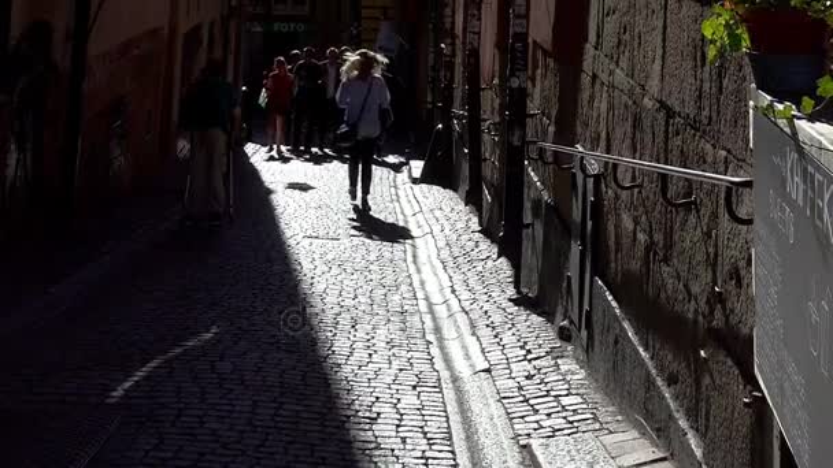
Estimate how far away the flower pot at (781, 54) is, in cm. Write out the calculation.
Edge pixels: (785, 6), (785, 100)
Real size ≈ 30.4 cm
Apparent size = 100 - 6 = 94 px
Focal length ≈ 1610 px
Distance from the camera = focal length · real size / apparent size = 1610 · 30.4 / 94 = 520.7 cm
